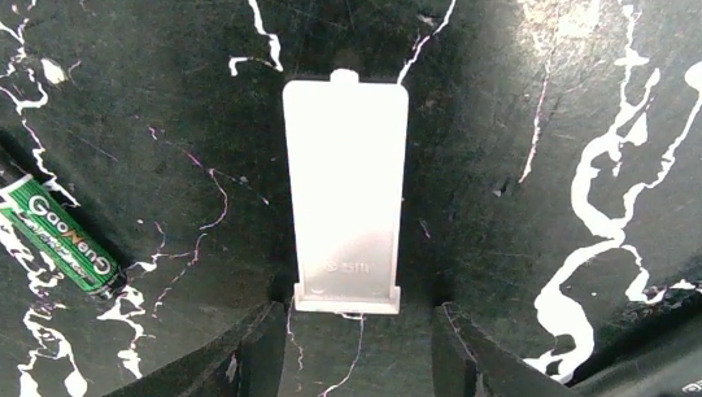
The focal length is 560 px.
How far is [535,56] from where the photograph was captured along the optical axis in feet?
0.34

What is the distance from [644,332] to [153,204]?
0.13 meters

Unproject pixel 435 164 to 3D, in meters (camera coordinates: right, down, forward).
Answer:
(0.018, -0.007, 0.119)

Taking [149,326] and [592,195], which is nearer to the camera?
[592,195]

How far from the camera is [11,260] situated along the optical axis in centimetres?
14.5

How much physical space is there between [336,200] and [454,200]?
1.03 inches

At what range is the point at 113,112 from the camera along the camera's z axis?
117 mm

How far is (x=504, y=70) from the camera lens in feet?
0.35

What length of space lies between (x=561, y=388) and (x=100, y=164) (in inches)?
4.05

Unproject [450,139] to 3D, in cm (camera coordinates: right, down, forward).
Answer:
(2.1, -1.2, 11.6)

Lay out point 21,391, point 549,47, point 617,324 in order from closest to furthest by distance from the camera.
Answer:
point 549,47 → point 617,324 → point 21,391

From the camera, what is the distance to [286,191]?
12.6cm

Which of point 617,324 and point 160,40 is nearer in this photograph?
point 160,40

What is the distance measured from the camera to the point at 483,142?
0.379 ft

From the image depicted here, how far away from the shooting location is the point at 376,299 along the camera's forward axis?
14.1 centimetres

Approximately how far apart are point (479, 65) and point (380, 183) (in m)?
0.03

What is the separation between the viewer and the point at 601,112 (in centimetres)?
11.0

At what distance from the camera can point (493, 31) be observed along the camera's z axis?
0.10 meters

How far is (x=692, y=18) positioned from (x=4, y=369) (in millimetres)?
203

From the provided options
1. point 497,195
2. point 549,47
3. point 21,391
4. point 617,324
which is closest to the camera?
point 549,47

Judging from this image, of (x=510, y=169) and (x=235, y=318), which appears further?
(x=235, y=318)

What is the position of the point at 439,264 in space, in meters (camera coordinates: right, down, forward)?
(0.022, 0.016, 0.137)
